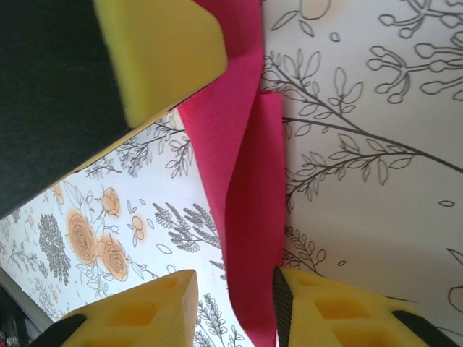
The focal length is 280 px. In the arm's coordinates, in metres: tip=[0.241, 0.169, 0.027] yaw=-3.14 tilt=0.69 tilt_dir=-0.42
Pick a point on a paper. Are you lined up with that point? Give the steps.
Paper: at (250, 203)
Where the gripper would land, going straight down: (259, 264)
Error right in the image ≈ -0.004 m
Error up in the image ≈ 0.022 m
Image right, in the arm's axes = (cos(yaw), sin(yaw)) = (cos(-3.14), sin(-3.14)) = (-1.000, -0.002)
Image up, in the arm's axes = (-sin(yaw), cos(yaw)) = (0.002, -1.000)
Move = error right * image right + error up * image up = -0.004 * (-1.000, -0.002) + 0.022 * (0.002, -1.000) = (0.004, -0.022) m
Target = tip + move = (0.241, 0.169) + (0.004, -0.022) = (0.245, 0.147) m
Distance to move = sqrt(0.004^2 + (-0.022)^2) = 0.022 m
Lined up (within 0.02 m)? 0.022 >= 0.02, so no
